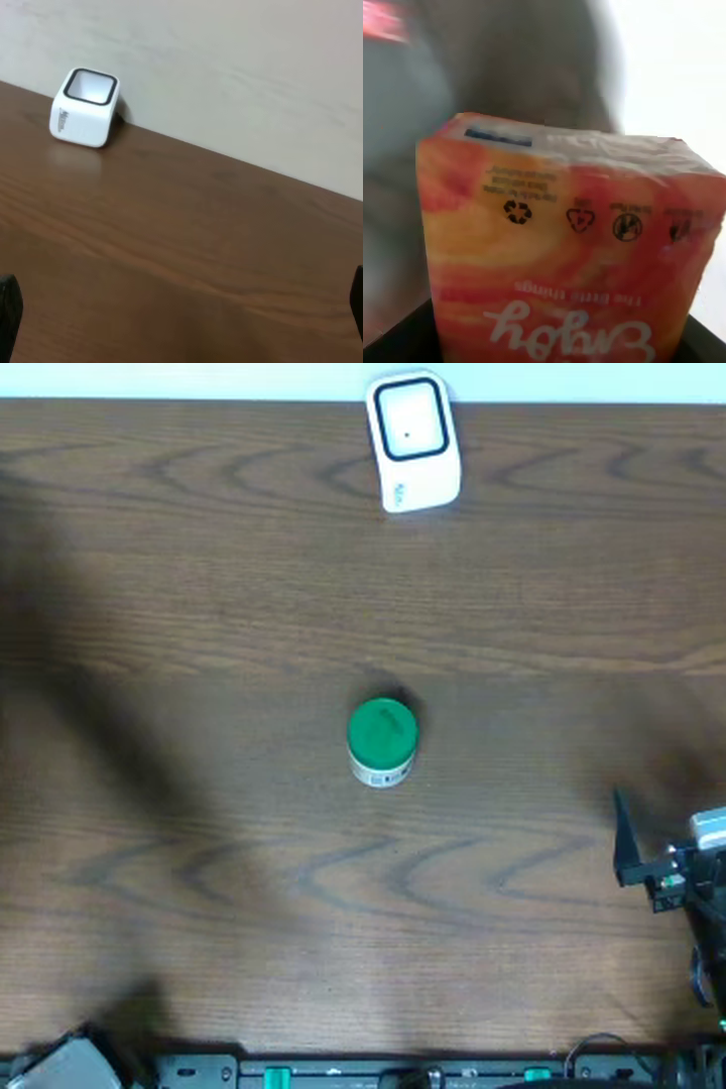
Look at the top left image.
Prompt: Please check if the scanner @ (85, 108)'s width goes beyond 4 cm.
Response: Yep

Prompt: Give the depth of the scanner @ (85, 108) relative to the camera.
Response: 48.0 cm

